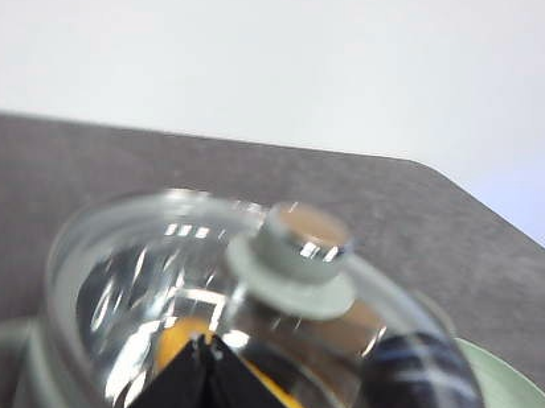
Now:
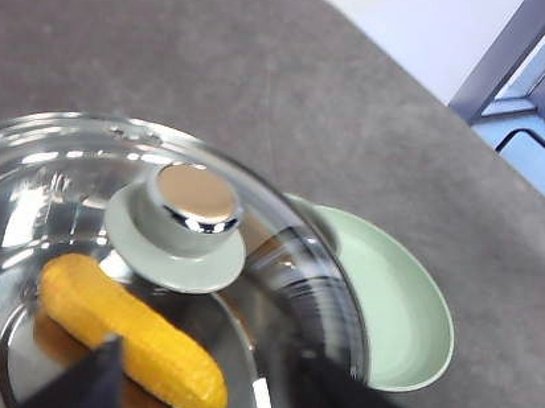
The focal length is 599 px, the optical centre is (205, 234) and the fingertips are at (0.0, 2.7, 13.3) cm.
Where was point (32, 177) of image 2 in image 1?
[163, 252]
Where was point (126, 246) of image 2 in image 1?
[249, 271]
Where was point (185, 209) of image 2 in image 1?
[303, 231]
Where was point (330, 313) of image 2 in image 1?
[444, 392]
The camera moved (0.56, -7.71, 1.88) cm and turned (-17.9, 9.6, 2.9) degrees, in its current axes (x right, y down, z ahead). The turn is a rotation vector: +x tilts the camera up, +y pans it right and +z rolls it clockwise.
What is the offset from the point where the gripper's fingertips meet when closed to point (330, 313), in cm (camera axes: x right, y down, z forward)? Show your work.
Match in image 1: (444, 392)
Lens distortion: small
Without the rotation = (444, 392) rotated by (17.9, -9.6, -2.9) degrees = (331, 189)
Shift in y = 189 - 313 = -124 px
Pixels from centre = 189 - 234 = -45 px
Depth = (focal length × move down - pixels from centre × move ahead) / shift = (599 × (-7.71) - (-45) × 1.88) / (-124) = (-4618.29 - (-84.6)) / (-124) = -4533.69 / (-124) = 36.6 cm
Right of the camera = (x - centre x) × depth / focal length = (330 - 205) × 36.6 / 599 = 7.6 cm
Down from the camera = (y - centre y) × depth / focal length = (313 - 234) × 36.6 / 599 = 4.8 cm
From the fingertips = (right, down, depth) - fingertips = (7.6, 4.8, 36.6) - (0.0, 2.7, 13.3) = (7.6, 2.1, 23.3) cm
Would closing now pinch that exact spot? no
